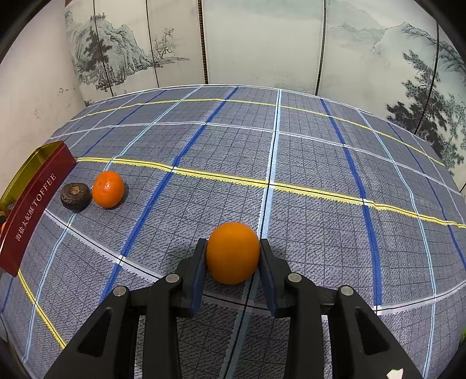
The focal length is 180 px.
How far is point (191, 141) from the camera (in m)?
0.221
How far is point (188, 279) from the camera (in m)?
0.076
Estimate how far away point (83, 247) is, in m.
0.125
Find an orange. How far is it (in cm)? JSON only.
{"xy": [232, 252], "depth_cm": 9.6}
